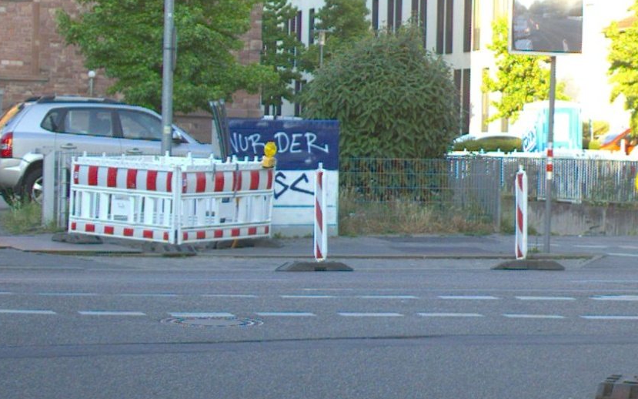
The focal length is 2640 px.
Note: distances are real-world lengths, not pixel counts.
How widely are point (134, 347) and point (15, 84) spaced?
2153 inches

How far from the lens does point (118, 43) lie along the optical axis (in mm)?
65474

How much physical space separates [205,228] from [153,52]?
33.5m

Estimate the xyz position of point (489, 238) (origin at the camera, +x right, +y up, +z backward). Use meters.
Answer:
(2.46, -0.56, -37.82)

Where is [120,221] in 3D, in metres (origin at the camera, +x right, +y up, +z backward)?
(-2.57, -0.28, -34.21)

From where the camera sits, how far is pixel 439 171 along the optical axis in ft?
130

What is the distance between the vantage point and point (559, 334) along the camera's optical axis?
2034 cm

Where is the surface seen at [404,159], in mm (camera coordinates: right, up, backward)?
(1271, 602, -39207)

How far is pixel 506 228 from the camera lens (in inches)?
1501

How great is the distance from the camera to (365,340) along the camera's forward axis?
768 inches

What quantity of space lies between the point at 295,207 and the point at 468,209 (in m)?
5.62

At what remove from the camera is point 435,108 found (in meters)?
39.1

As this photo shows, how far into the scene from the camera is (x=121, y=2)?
6523cm

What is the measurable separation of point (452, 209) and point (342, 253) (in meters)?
9.01

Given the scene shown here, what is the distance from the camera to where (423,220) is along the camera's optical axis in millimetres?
37776

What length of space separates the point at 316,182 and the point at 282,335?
663 inches

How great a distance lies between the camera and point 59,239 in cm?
3600
